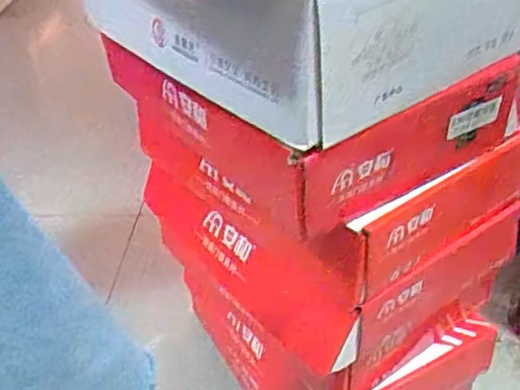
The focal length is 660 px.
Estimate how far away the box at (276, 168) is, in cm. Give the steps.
Edge pixels: (113, 79), (517, 97)
Actual size ≈ 26.4 cm
Size in pixels = sqrt((517 - 113)^2 + (97 - 79)^2) = 404 px
Distance from the camera = focal length * actual size / size in pixels = 660 * 26.4 / 404 = 43.1 cm
